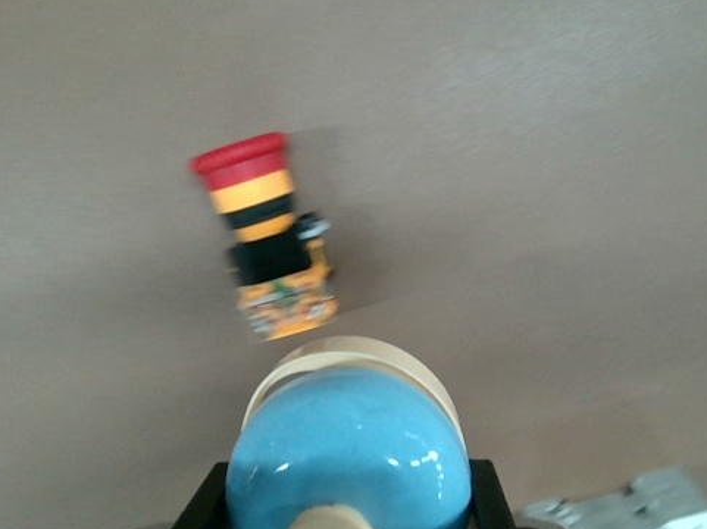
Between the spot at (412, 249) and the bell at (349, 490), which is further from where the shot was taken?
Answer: the spot at (412, 249)
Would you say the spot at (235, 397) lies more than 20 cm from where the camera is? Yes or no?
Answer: yes
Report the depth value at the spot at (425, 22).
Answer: around 22.8 cm
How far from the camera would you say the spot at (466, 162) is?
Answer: around 23.5 cm
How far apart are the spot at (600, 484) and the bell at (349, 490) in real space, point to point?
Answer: around 18.8 cm
